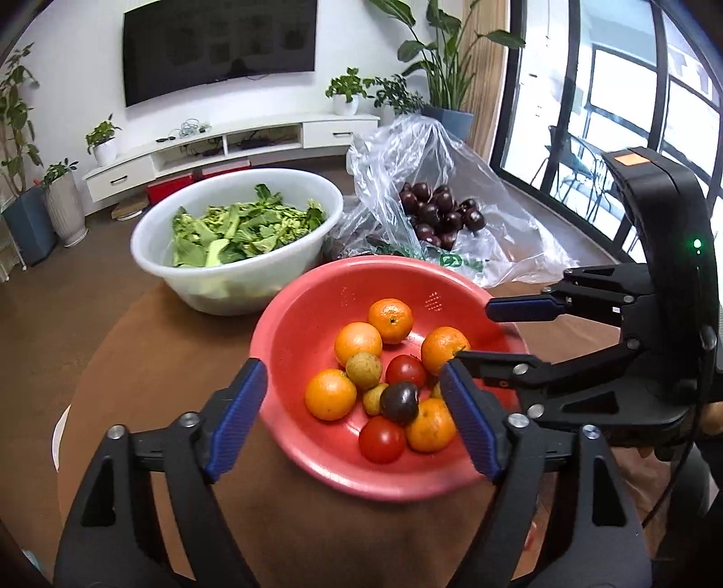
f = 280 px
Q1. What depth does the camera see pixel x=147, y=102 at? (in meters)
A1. 1.165 meters.

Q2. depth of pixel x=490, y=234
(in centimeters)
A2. 33.0 centimeters.

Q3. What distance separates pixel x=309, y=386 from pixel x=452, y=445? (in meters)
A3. 0.107 meters.

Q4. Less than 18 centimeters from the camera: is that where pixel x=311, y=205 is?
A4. No.

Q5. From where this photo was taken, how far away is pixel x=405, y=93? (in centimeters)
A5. 160.0 centimeters.

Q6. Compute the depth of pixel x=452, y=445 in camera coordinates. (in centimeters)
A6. 16.0 centimeters.

